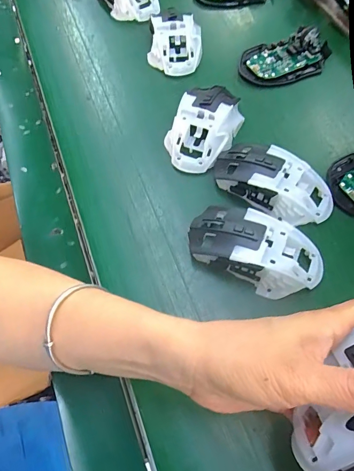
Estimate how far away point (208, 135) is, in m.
0.37
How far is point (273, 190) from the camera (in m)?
0.33
